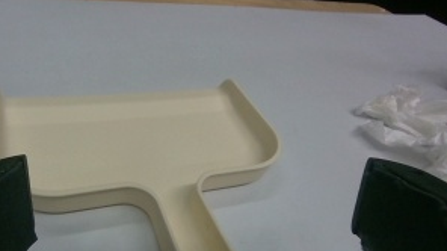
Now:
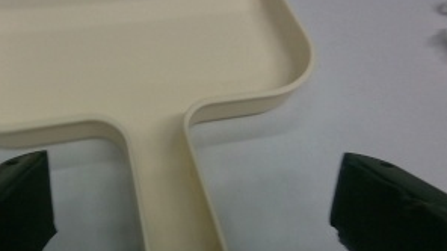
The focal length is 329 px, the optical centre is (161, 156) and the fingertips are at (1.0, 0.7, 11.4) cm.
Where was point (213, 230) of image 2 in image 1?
out of view
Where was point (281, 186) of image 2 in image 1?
[273, 238]
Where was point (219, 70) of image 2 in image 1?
[212, 151]
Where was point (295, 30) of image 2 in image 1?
[262, 124]
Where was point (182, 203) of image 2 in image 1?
out of view
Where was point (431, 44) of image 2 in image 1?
[353, 136]
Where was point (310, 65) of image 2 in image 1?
[278, 147]
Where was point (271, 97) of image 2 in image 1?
[255, 170]
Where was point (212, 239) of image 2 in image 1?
out of view
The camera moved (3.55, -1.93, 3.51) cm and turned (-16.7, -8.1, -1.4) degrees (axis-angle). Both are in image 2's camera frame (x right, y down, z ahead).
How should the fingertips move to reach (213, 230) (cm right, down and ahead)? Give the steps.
Match in image 1: out of view, so can't triangulate
Depth by eye ~ 12.2 cm
Right of the camera = (x - centre x) * depth / focal length = (213 - 161) * 12.2 / 329 = 1.9 cm
Down from the camera = (y - centre y) * depth / focal length = (230 - 156) * 12.2 / 329 = 2.7 cm
Offset = (right, down, depth) - fingertips = (1.9, 2.7, 12.2) - (1.0, 0.7, 11.4) = (0.9, 2.0, 0.8) cm
Is that point where the fingertips would close? no
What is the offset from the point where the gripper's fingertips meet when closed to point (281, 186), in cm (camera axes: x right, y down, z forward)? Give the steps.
Match in image 1: (273, 238)
Lens distortion: small
Without the rotation = (273, 238) rotated by (16.7, 8.1, 1.4) degrees = (323, 146)
Disparity in x = 323 - 281 = 42 px
Pixels from centre = 323 - 161 = 162 px
Depth = (focal length * move right - pixels from centre * move ahead) / disparity = (329 * 3.55 - 162 * 3.51) / 42 = (1167.95 - 568.62) / 42 = 599.33 / 42 = 14.3 cm
Right of the camera = (x - centre x) * depth / focal length = (281 - 161) * 14.3 / 329 = 5.2 cm
Down from the camera = (y - centre y) * depth / focal length = (186 - 156) * 14.3 / 329 = 1.3 cm
Offset = (right, down, depth) - fingertips = (5.2, 1.3, 14.3) - (1.0, 0.7, 11.4) = (4.2, 0.6, 2.9) cm
Is that point where the fingertips would close? no
